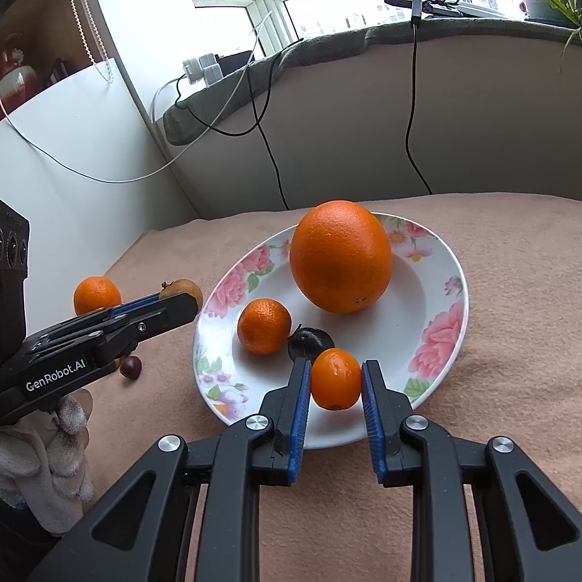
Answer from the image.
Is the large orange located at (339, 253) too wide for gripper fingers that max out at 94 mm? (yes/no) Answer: No
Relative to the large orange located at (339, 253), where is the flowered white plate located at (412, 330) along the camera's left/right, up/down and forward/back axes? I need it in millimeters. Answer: right: 42, then down: 42, then forward: 4
